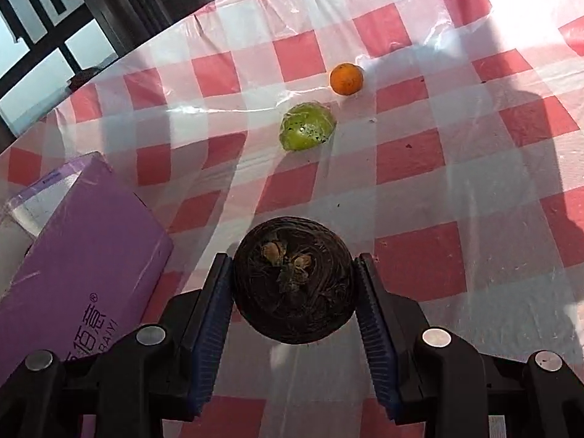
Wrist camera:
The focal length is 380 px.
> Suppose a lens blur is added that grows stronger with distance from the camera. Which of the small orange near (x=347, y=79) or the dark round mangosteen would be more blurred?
The small orange.
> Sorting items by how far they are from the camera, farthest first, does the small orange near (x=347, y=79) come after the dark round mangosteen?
No.
